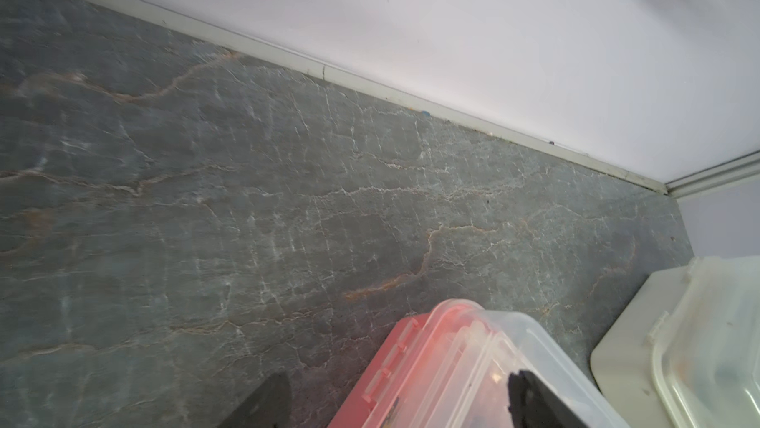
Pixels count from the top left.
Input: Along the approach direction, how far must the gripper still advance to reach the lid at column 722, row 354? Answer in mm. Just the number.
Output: 111
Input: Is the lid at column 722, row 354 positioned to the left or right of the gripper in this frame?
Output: right
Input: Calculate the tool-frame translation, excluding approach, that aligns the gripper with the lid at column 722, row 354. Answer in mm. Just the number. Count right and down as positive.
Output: (288, 115)
